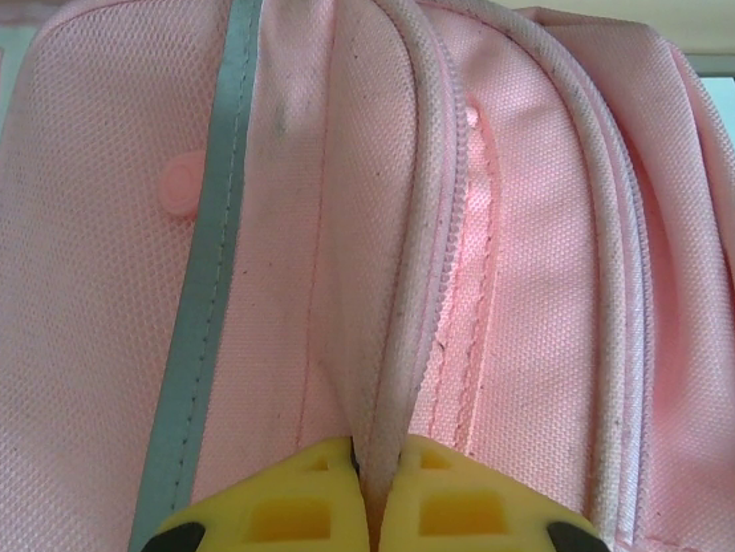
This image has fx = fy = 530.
- Seen from the camera, which is farther off, the point at (682, 305) or the point at (596, 7)? Format: JSON
- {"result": "point at (596, 7)"}
- Could you estimate how far the point at (640, 242) is from the camera (mm)? Format: JSON
- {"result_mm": 125}
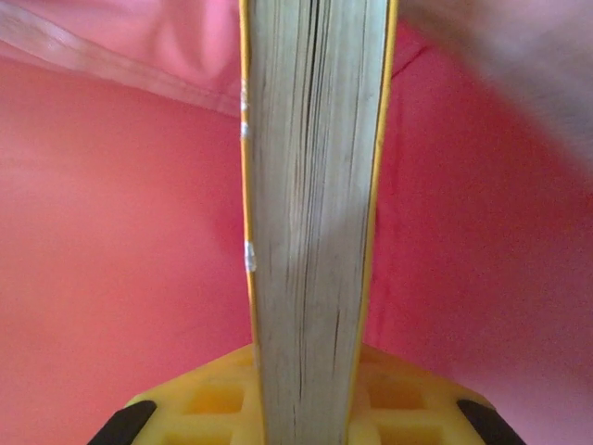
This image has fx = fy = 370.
- Could you estimate how far the point at (250, 424) is from the camera (mm)? Format: JSON
- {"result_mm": 65}
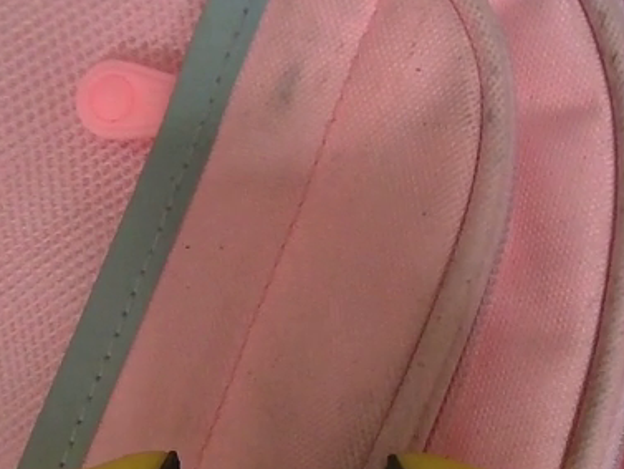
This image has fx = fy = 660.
- Could you estimate how far the point at (106, 319) is from the camera (mm)? Format: JSON
- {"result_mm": 112}
